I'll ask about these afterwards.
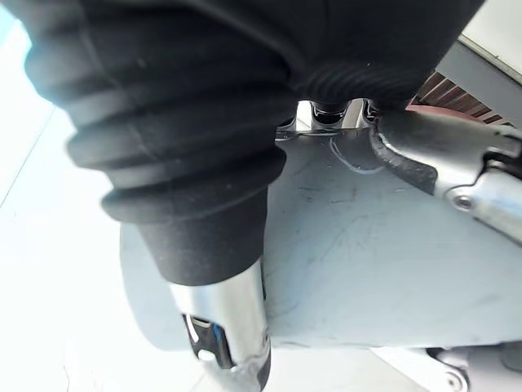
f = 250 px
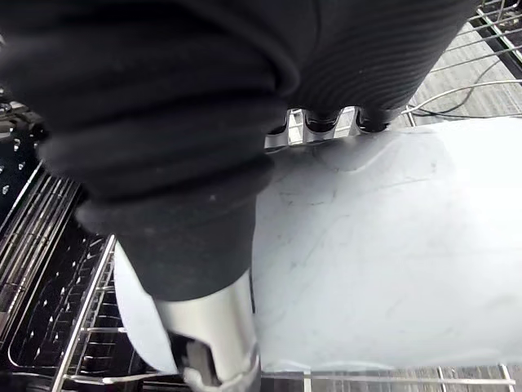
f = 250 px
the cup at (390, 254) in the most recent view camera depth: 8.2 cm
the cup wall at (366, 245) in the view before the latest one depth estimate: 8.4 cm
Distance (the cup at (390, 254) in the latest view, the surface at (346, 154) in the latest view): 4.1 cm
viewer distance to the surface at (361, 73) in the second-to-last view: 6.3 cm
